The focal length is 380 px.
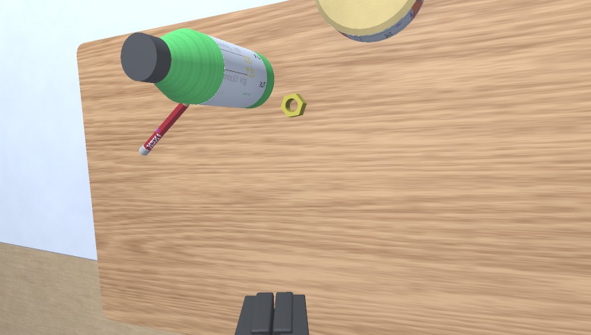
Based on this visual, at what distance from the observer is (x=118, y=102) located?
0.438 metres

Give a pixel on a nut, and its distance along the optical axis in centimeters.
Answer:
(287, 103), 35.0 centimeters

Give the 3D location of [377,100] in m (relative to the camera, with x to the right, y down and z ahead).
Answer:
(0.069, -0.056, 0.324)

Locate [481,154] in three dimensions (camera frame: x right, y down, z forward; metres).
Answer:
(0.144, -0.010, 0.297)

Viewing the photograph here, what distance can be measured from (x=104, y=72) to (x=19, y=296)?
2.264 metres

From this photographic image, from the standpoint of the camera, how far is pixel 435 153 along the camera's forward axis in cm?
31.1

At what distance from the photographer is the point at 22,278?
6.838 ft

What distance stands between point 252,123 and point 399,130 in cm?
14.0

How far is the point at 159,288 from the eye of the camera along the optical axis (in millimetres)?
443

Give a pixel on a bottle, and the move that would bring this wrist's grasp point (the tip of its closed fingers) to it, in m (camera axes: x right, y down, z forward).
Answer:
(198, 69), offset (-0.059, -0.122, 0.124)

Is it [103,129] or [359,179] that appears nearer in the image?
[359,179]

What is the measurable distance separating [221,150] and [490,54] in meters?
0.253

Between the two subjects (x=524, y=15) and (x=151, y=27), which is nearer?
(x=524, y=15)

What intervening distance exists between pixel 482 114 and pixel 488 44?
5.2 cm

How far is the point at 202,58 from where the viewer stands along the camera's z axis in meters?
0.265

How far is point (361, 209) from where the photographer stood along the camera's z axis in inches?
13.36

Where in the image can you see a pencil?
[163, 128]

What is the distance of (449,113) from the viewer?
30.3cm

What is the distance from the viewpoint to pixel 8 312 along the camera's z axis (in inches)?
85.39
